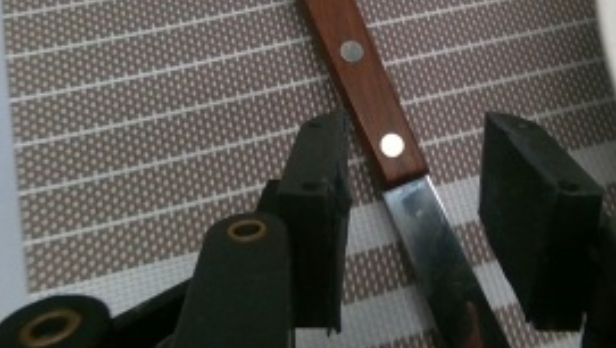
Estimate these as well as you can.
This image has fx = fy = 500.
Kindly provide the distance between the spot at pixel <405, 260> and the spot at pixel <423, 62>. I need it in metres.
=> 0.06 metres
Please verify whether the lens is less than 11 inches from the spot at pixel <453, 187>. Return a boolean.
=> true
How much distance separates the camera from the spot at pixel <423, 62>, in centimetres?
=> 14 centimetres
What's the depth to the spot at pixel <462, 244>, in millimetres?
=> 126 millimetres
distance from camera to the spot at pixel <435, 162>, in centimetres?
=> 13 centimetres
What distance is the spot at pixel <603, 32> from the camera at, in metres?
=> 0.10 metres
